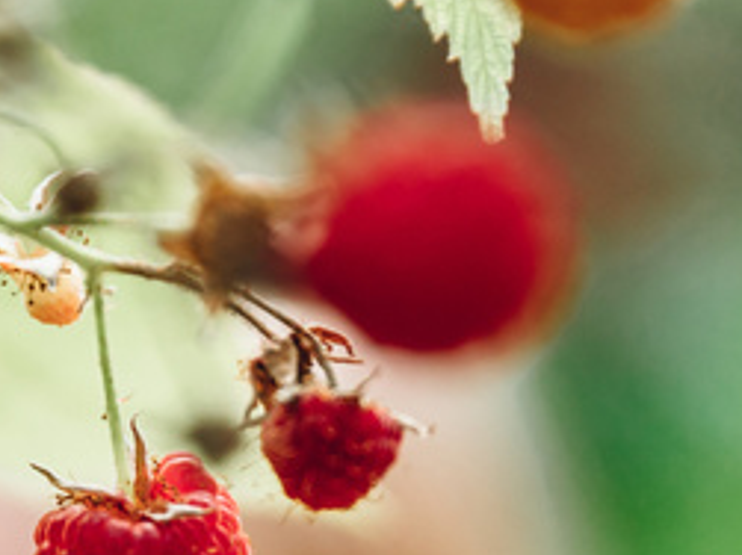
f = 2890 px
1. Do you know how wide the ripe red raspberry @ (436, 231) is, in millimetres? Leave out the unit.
19
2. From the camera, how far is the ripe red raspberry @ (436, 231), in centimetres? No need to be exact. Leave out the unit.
19
